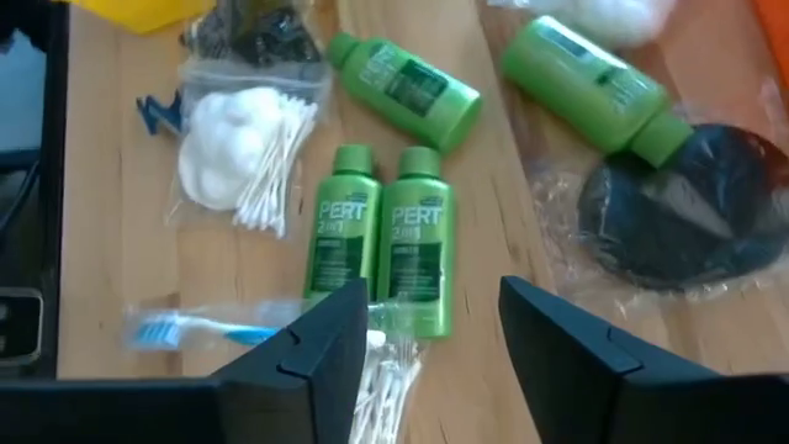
(1) Would a 0.02 m slot accommodate the green bottle at 425,102 widthwise?
Solution: No.
(2) The green bottle at 425,102 is how far from the camera, in metres? Reply in plain English.
Solution: Maybe 0.213 m.
